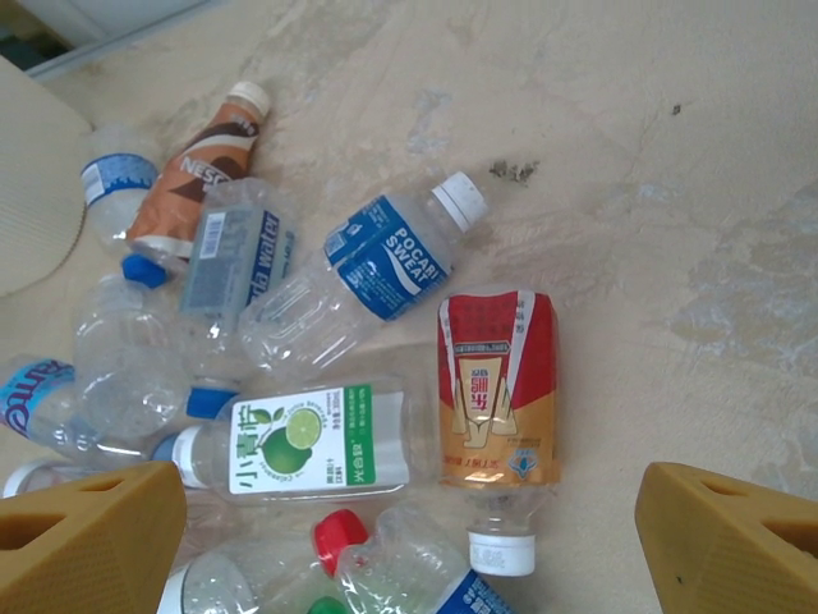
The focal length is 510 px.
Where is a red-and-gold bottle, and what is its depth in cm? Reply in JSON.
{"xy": [496, 389], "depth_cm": 22.8}
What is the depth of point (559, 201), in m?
0.31
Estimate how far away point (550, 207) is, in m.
0.31
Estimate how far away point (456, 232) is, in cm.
29.1
